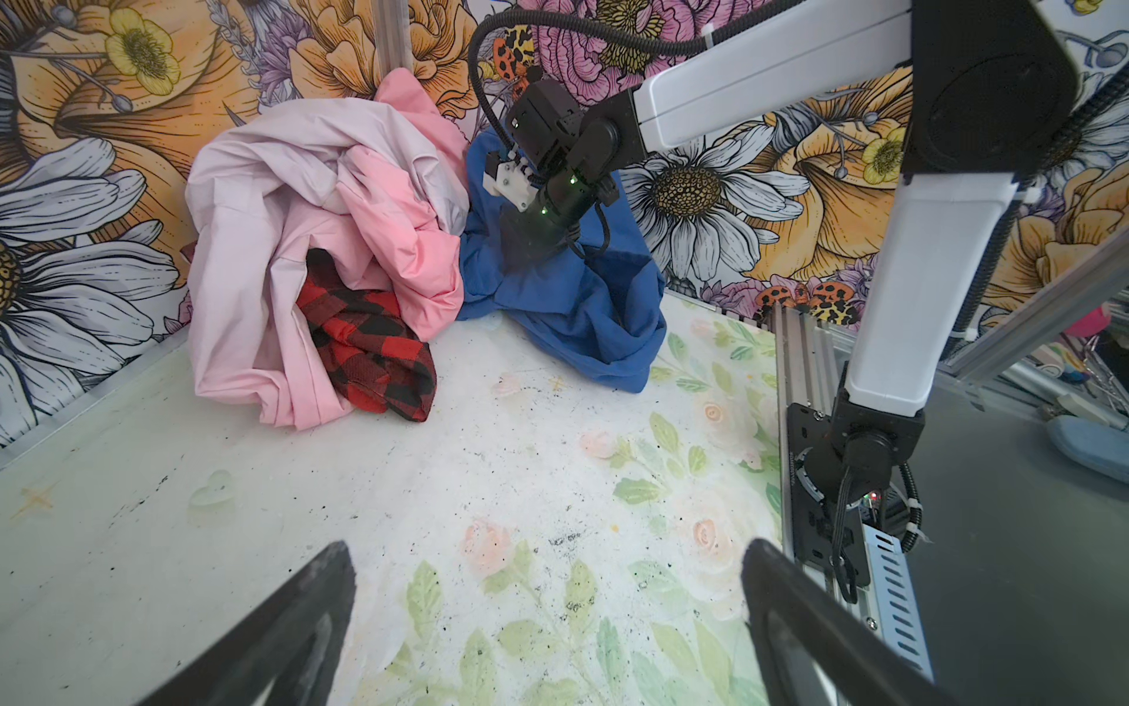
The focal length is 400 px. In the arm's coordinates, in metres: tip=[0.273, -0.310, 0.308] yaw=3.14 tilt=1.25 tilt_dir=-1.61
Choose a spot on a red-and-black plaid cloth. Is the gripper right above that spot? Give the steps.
Red-and-black plaid cloth: pixel (366, 342)
Going straight down, the gripper lands at: (503, 704)
Error right in the image ≈ -0.174 m
Error up in the image ≈ 0.282 m
Image right, in the arm's axes = (cos(yaw), sin(yaw)) = (cos(3.14), sin(3.14)) = (-1.000, 0.002)
Image up, in the arm's axes = (-sin(yaw), cos(yaw)) = (-0.002, -1.000)
Move = error right * image right + error up * image up = -0.174 * (-1.000, 0.002) + 0.282 * (-0.002, -1.000) = (0.173, -0.282) m
New position = tip + move = (0.273, -0.310) + (0.173, -0.282) = (0.446, -0.592) m
Length of the move = sqrt(0.173^2 + (-0.282)^2) = 0.331 m
Lined up (within 0.02 m)? 0.331 >= 0.02, so no
